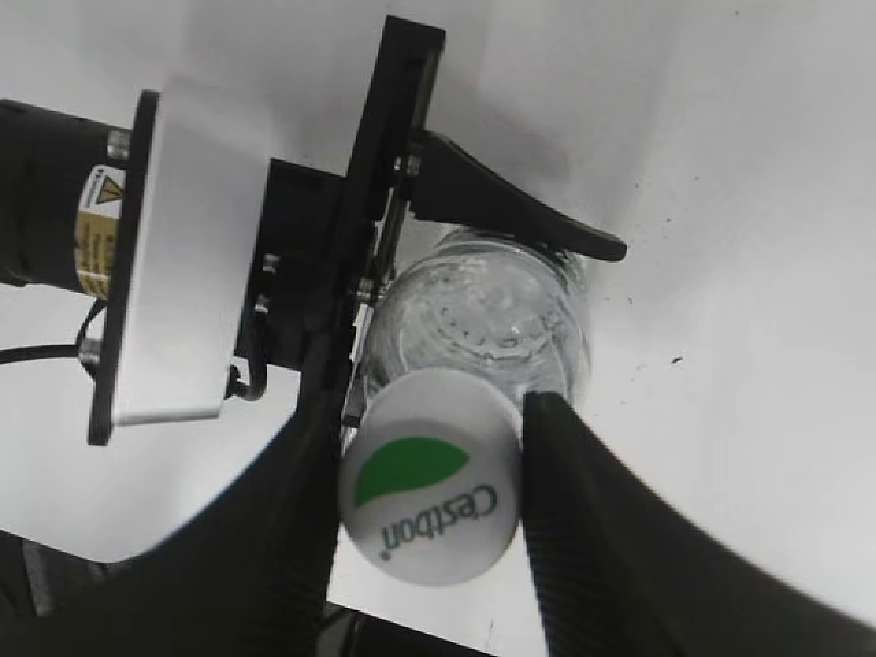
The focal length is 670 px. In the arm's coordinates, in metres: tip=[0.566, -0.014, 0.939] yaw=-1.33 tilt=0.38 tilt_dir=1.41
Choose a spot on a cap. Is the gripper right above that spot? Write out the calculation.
Cap: at (433, 501)
Where the gripper would land: (435, 444)
Offset right in the picture: about 0.008 m
Offset up in the picture: about 0.002 m
Picture right, in the arm's axes = (cos(yaw), sin(yaw)) = (cos(-1.33), sin(-1.33)) = (0.238, -0.971)
Picture up, in the arm's axes = (-sin(yaw), cos(yaw)) = (0.971, 0.238)
Move = offset right * picture right + offset up * picture up = 0.008 * (0.238, -0.971) + 0.002 * (0.971, 0.238) = (0.004, -0.007) m
Goal = tip + move = (0.566, -0.014) + (0.004, -0.007) = (0.570, -0.021) m
Distance to move = sqrt(0.004^2 + (-0.007)^2) = 0.008 m
Lined up (within 0.02 m)? 0.008 < 0.02, so yes
